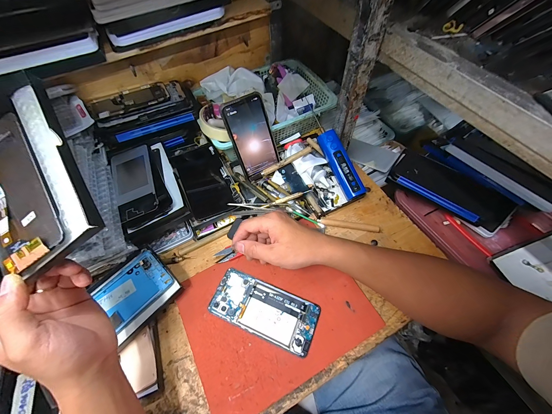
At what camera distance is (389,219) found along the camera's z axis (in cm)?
41.5

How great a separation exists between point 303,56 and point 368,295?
2.929 feet

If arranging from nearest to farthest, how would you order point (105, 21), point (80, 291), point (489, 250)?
point (80, 291) → point (105, 21) → point (489, 250)

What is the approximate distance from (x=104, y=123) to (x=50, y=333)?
33.3 centimetres

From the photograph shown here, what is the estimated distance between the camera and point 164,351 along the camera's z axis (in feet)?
1.087

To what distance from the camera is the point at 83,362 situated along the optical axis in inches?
8.30

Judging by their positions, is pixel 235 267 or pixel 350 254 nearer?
pixel 350 254

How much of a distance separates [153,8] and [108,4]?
0.055 metres

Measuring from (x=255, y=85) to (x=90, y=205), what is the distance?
0.408m

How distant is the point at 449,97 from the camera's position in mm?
270

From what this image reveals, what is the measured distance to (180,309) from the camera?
0.356 m

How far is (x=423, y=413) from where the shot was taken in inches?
14.95

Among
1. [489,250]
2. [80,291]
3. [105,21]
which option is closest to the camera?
[80,291]

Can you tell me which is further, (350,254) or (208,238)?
(208,238)

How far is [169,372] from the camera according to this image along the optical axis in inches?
12.52

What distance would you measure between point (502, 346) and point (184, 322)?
0.397 meters

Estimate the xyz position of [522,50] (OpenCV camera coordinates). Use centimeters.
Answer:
(25.7, -16.3, 24.8)

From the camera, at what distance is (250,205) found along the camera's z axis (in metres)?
0.414

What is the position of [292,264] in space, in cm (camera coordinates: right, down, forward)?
(2.1, 7.6, 31.5)

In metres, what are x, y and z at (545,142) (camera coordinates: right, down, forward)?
(0.244, -0.058, 0.215)

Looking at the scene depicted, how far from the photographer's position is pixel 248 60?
50.6 centimetres

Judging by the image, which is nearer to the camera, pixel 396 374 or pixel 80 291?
pixel 80 291

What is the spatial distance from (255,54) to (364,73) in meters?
0.271
